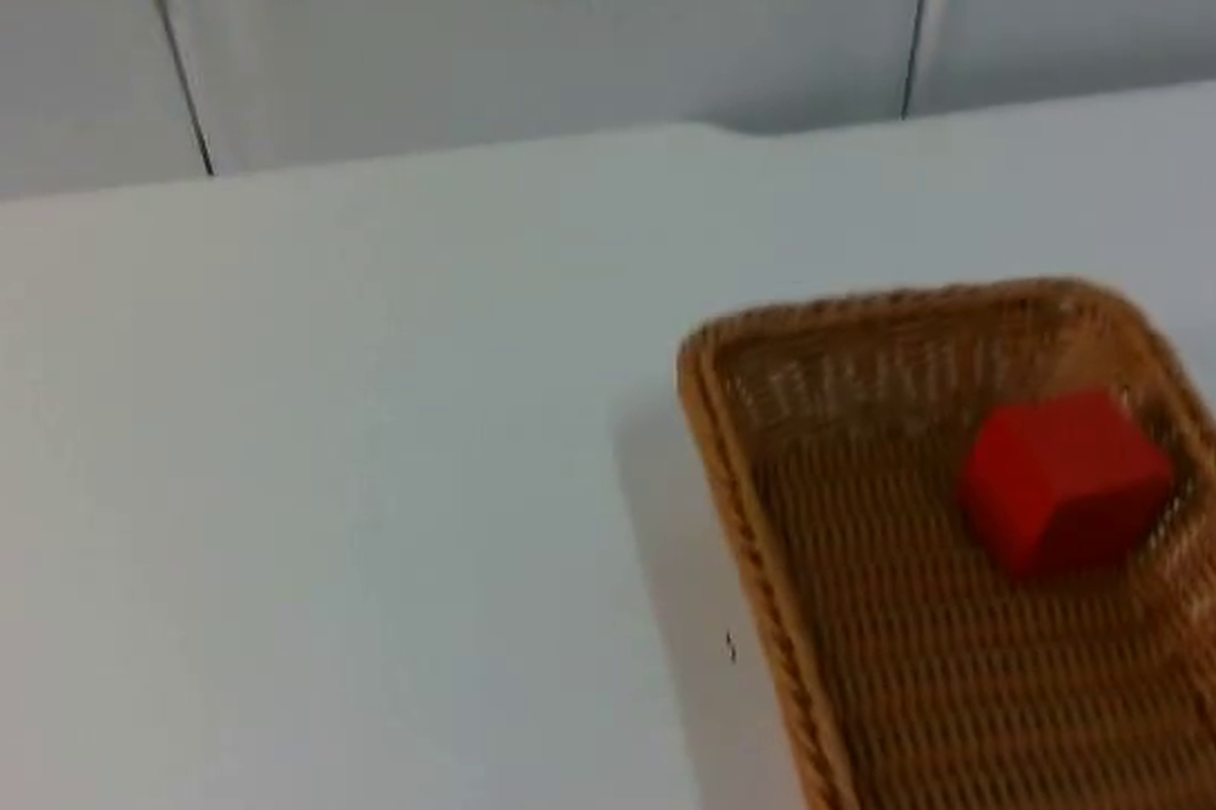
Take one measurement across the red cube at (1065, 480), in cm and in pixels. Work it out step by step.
Real size ~ 6.3 cm
Opposite edges: (1050, 400), (1082, 567)
Size in pixels = sqrt((1082 - 1050)**2 + (567 - 400)**2) = 170 px
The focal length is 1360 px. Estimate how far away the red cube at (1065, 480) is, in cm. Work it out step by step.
Depth = focal length * real size / size in pixels = 1360 * 6.3 / 170 = 50.4 cm
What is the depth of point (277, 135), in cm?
75.0
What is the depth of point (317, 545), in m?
0.569
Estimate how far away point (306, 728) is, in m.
0.505
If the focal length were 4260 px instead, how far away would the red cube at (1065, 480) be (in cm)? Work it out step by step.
Depth = focal length * real size / size in pixels = 4260 * 6.3 / 170 = 157.9 cm
